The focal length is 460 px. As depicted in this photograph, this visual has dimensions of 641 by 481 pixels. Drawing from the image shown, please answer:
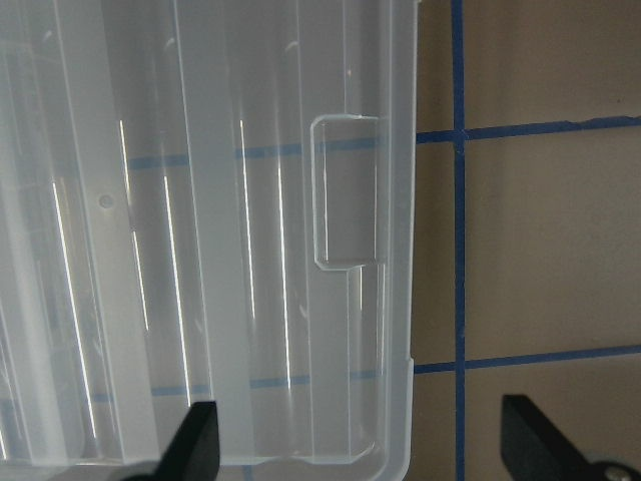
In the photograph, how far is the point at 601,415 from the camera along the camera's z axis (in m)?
0.512

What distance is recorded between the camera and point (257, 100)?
0.421 metres

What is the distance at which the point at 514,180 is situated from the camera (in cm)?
44.4

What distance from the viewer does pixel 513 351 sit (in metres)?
0.489

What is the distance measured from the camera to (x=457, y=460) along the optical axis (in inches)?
20.53

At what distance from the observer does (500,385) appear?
49.9cm

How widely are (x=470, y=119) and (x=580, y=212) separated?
0.146m

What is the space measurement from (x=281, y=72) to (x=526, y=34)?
22.1cm

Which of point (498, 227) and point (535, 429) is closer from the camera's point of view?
point (535, 429)

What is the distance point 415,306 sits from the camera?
18.65 inches

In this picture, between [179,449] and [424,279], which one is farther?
[424,279]

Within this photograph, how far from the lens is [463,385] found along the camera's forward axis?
0.498m

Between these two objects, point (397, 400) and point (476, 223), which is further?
point (476, 223)

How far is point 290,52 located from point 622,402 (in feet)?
1.667

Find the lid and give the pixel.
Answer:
(250, 252)

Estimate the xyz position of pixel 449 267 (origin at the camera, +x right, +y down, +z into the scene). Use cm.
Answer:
(12.3, 3.0, 46.4)

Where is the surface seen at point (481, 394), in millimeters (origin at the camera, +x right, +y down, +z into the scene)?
(168, 170, 501)

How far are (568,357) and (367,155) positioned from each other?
30.6 centimetres
